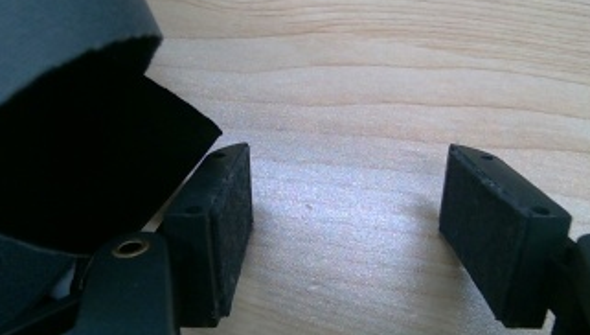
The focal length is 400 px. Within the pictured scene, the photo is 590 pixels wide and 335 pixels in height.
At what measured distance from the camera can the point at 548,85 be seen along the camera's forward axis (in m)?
0.13

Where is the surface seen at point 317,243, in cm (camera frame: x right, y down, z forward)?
(0.6, 2.0, 10.8)

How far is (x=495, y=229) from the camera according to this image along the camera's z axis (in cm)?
7.2

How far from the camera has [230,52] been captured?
5.56 inches

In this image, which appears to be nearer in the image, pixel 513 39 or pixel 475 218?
pixel 475 218

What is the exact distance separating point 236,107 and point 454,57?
78 mm

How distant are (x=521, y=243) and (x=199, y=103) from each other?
0.10 m

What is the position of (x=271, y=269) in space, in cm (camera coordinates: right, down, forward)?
(-0.6, 2.6, 10.5)

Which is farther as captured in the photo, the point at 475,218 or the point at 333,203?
the point at 333,203

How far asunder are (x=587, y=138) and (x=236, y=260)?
11.3 cm

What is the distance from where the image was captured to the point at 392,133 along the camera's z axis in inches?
4.84

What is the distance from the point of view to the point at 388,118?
126mm

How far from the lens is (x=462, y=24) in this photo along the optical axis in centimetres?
14.4

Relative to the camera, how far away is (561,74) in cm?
13.2

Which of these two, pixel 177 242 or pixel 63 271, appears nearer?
pixel 177 242

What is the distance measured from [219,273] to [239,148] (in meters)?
0.03

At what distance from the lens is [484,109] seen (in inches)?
4.96
